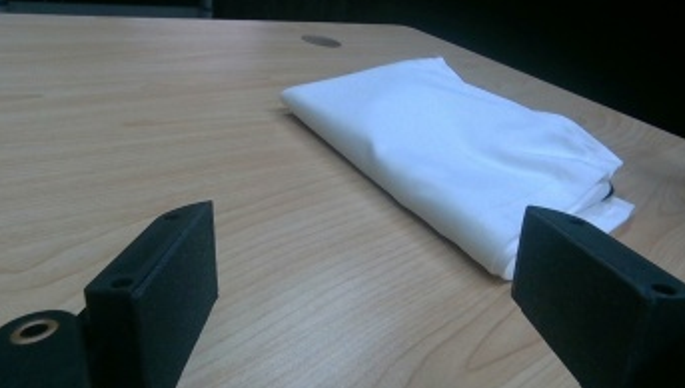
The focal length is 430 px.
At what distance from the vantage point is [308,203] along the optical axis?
0.754ft

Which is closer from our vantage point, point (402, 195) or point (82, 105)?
point (402, 195)

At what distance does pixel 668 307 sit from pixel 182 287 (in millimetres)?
78

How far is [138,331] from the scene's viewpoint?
0.204 ft

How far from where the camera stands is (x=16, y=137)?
223mm

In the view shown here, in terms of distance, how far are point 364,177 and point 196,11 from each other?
1.888m

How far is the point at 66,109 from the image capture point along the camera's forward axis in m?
0.260

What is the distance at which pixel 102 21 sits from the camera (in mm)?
425

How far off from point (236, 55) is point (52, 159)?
0.788ft

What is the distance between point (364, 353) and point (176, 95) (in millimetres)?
238

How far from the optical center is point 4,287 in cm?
14.5

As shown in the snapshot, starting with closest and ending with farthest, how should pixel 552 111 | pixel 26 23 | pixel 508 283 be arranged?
pixel 508 283
pixel 26 23
pixel 552 111

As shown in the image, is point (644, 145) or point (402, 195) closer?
point (402, 195)

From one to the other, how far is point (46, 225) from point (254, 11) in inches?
75.16

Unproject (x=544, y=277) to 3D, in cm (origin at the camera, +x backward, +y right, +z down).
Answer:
(-9.1, 4.1, 1.7)

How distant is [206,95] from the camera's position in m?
0.320

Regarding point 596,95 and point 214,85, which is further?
point 596,95

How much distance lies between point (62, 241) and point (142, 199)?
41 mm

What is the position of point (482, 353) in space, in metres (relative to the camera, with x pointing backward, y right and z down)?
(-0.169, 0.054, 0.061)

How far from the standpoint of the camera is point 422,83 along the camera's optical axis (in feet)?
1.048

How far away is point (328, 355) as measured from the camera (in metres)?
0.153

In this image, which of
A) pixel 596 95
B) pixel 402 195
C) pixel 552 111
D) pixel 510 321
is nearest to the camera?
pixel 510 321

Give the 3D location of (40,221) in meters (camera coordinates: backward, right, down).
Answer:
(-0.176, -0.128, 0.011)
